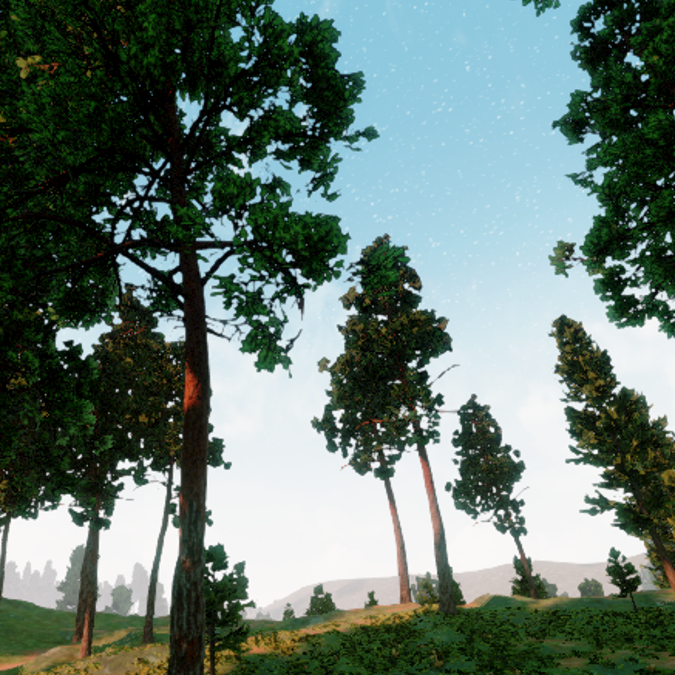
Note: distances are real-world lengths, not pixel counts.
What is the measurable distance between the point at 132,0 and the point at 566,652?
28.4m

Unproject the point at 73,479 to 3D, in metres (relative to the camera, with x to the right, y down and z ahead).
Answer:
(-11.43, 6.14, 19.71)

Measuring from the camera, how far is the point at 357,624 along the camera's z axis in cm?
3109

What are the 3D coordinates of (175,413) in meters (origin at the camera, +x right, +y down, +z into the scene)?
(-13.38, 6.24, 38.54)

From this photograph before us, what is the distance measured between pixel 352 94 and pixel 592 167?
9622mm

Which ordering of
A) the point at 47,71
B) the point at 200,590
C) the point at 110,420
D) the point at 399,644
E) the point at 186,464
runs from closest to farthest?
the point at 200,590
the point at 186,464
the point at 47,71
the point at 399,644
the point at 110,420

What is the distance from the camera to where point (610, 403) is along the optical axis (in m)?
47.6

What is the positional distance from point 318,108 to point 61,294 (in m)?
7.30

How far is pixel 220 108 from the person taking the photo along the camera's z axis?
10.6 metres

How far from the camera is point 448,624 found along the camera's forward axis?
26.8 metres

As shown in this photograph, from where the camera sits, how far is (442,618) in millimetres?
28835

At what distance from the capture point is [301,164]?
1234cm

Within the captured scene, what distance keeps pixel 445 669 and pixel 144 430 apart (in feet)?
89.7

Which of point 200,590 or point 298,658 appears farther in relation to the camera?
point 298,658

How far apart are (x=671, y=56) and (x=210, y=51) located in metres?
13.9

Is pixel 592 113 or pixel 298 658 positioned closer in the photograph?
pixel 592 113

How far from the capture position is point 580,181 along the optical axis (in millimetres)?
17225

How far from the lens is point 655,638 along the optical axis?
26.4 m

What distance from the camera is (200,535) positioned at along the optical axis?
805 centimetres

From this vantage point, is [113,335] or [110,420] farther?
[113,335]

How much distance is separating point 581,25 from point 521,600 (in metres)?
35.0

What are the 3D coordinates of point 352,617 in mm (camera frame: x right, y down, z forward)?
(956, 21506, 36990)

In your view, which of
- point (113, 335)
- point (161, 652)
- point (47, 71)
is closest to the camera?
point (47, 71)
